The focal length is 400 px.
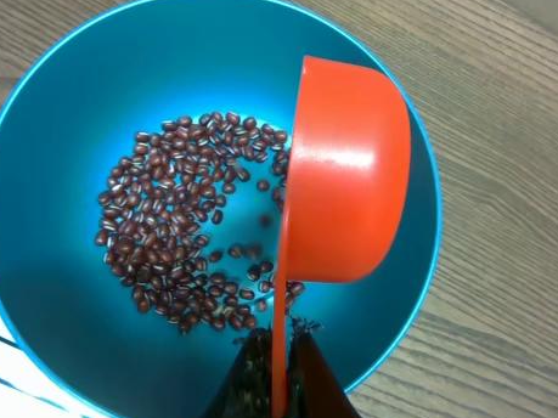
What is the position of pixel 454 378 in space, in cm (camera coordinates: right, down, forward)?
(11.1, 10.8, 24.7)

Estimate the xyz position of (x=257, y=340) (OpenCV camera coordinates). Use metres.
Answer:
(-0.005, 0.028, 0.083)

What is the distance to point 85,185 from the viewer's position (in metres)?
0.184

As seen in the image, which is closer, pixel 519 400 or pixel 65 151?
pixel 65 151

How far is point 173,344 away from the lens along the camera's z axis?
0.175 m

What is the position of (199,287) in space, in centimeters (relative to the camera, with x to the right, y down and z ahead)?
(-3.8, 3.8, 19.2)

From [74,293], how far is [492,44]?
0.333 metres

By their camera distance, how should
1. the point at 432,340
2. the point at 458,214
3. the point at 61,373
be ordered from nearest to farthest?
the point at 61,373
the point at 432,340
the point at 458,214

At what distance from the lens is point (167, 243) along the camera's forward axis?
0.190m

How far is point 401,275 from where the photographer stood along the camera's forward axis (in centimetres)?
16.1

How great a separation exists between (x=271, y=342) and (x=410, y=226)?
0.337ft

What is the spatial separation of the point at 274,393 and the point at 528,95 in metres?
0.326

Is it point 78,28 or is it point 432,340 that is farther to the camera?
point 432,340

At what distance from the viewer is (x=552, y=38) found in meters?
0.316

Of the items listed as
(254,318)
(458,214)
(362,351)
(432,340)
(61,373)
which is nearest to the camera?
(61,373)

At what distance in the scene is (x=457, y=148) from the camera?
0.280m

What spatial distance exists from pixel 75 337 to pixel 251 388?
0.353 ft

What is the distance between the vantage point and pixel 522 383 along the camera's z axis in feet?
0.830

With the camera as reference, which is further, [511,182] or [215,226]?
[511,182]

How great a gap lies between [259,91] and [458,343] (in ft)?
0.657

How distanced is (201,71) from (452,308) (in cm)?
21.2

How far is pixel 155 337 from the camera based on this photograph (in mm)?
173

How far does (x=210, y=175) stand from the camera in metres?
0.203
